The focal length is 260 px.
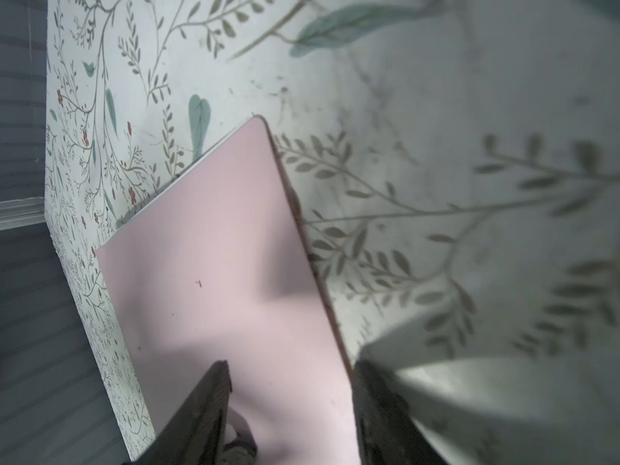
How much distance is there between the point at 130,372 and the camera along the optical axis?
0.364 metres

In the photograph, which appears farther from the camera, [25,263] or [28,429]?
[25,263]

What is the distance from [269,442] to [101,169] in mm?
254

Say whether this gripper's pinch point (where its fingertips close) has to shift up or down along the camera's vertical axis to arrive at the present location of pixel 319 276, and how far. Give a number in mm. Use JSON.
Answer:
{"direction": "up", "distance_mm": 33}

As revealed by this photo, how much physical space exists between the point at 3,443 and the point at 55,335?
0.643ft

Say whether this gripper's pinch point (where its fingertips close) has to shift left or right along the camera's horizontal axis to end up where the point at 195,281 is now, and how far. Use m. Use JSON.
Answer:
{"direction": "left", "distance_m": 0.062}

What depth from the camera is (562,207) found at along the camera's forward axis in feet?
0.180

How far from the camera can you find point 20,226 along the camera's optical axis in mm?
584

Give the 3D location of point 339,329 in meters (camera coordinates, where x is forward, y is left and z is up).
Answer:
(0.098, -0.010, -0.034)

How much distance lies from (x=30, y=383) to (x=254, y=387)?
2.449 ft

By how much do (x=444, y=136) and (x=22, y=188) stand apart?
82.7 centimetres

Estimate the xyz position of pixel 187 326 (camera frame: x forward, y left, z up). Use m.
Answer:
(0.173, 0.084, -0.060)

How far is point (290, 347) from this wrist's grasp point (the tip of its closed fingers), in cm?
2.1

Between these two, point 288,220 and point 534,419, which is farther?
point 288,220

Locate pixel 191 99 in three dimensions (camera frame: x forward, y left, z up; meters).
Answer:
(0.120, 0.057, 0.060)

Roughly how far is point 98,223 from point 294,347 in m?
0.299

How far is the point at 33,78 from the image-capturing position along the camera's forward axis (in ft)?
1.064

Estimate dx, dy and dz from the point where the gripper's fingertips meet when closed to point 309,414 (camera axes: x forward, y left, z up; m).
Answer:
(0.023, -0.007, -0.027)

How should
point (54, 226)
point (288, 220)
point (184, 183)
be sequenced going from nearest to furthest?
point (288, 220) < point (184, 183) < point (54, 226)

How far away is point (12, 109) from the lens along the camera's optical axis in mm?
352

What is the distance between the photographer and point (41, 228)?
2.004 ft

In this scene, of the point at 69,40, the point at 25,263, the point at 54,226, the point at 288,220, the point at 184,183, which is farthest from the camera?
the point at 25,263

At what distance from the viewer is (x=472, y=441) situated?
0.078 metres

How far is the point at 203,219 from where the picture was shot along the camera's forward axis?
13.5 centimetres

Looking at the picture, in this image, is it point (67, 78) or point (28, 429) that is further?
point (28, 429)

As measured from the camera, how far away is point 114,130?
189 mm

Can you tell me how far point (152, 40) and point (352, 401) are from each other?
0.184 m
